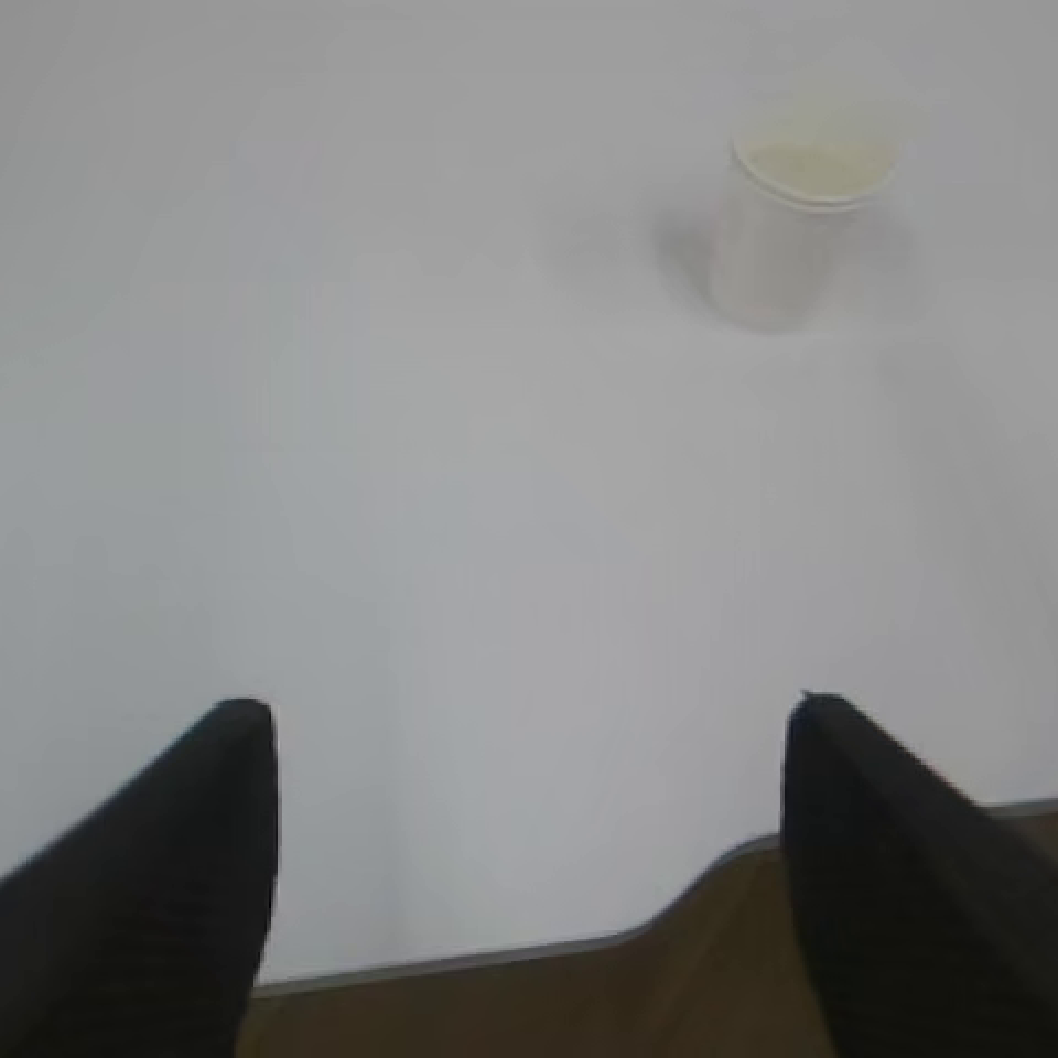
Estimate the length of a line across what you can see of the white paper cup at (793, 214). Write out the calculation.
Actual size ≈ 5.2 cm
Edges: (728, 178), (840, 240)
Size in the image = √((840 − 728)² + (240 − 178)²) = 128 px
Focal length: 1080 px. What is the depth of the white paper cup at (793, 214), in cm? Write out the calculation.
Depth = focal length × actual size / size in the image = 1080 × 5.2 / 128 = 43.9 cm
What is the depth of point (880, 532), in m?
0.42
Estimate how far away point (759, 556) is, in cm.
40.7
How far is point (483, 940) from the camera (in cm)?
31.6
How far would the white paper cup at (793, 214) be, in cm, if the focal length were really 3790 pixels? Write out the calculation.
Depth = focal length × actual size / size in the image = 3790 × 5.2 / 128 = 154.0 cm
